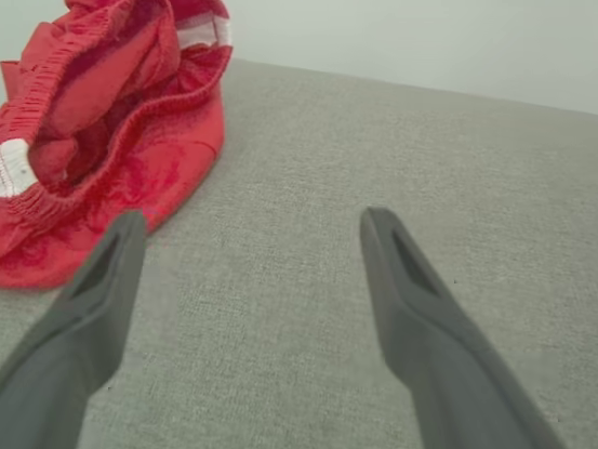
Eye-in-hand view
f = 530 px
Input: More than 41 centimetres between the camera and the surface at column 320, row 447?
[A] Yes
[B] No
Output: [B] No
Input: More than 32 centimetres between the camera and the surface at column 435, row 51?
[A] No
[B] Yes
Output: [B] Yes
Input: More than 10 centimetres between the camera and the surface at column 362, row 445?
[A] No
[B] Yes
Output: [B] Yes
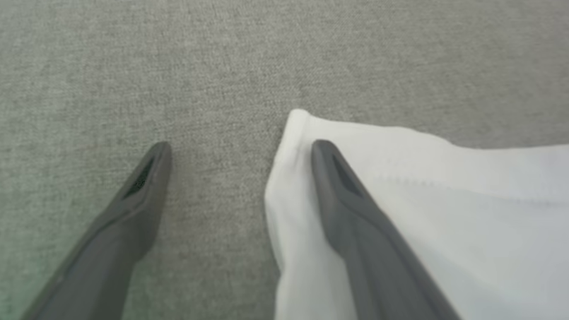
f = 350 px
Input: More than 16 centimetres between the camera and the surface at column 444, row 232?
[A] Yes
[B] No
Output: [B] No
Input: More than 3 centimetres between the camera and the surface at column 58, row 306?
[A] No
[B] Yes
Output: [B] Yes
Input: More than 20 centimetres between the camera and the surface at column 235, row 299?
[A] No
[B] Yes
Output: [A] No
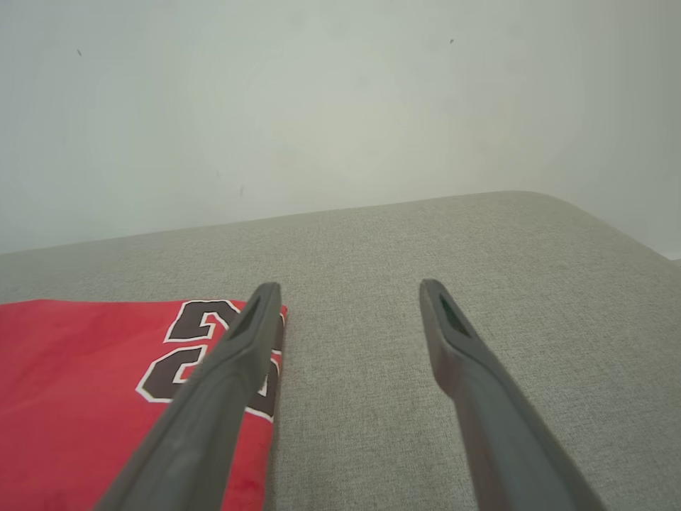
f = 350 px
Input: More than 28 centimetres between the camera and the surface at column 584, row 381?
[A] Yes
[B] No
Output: [B] No
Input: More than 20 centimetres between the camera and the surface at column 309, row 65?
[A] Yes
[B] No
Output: [A] Yes
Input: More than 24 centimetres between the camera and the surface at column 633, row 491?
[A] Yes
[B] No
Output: [B] No
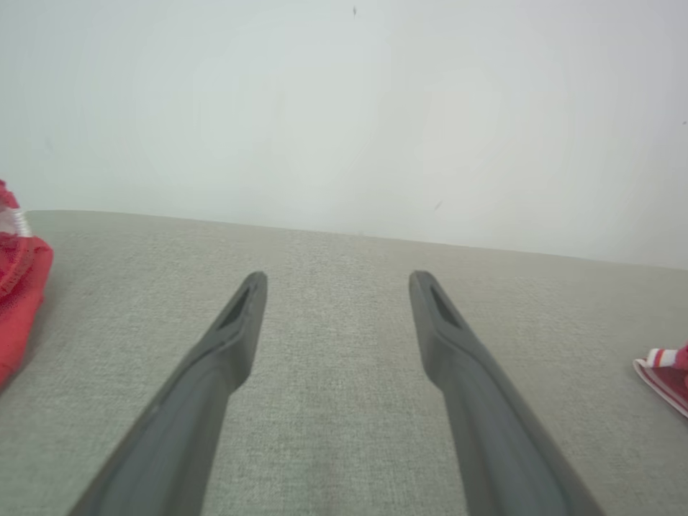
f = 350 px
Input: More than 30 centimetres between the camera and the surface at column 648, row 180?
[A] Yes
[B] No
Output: [A] Yes
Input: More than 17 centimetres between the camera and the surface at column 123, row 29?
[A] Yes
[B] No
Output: [A] Yes
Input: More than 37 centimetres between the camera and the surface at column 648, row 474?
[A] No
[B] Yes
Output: [A] No
